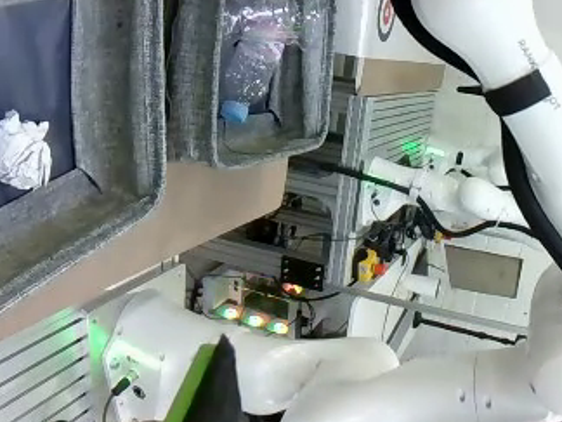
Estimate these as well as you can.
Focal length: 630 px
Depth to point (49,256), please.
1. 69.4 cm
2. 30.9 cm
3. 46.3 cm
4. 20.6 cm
3. 46.3 cm

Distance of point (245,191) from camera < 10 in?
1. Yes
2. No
2. No

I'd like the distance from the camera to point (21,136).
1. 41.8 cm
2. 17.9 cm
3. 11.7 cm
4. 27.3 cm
1. 41.8 cm

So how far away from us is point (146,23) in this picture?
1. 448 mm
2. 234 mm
1. 448 mm

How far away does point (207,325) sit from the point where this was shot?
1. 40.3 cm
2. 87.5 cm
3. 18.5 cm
2. 87.5 cm

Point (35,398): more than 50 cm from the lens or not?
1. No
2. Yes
2. Yes

